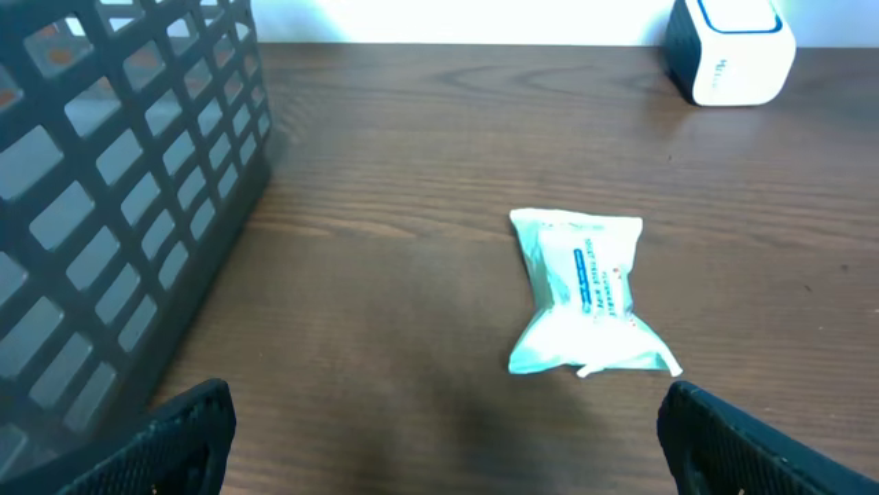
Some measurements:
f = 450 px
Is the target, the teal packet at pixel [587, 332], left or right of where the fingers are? right
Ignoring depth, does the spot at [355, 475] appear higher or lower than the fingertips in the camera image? lower
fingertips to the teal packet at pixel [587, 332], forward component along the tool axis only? 0.109 m
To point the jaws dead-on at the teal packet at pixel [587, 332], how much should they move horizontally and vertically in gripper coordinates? right by 0.072 m and down by 0.061 m
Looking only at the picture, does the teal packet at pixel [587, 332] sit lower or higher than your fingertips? higher
